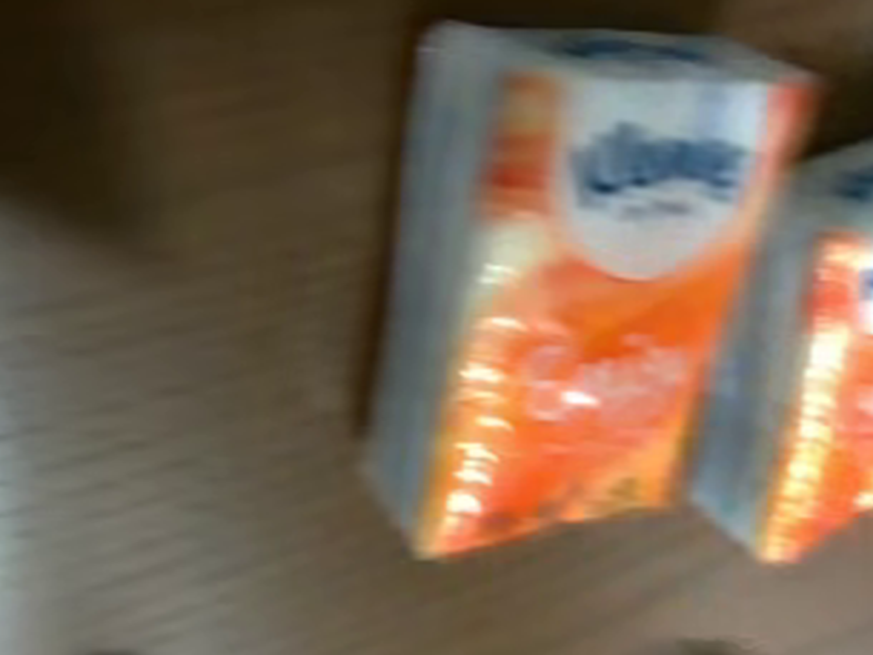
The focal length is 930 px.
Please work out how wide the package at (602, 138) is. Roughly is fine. about 2 inches
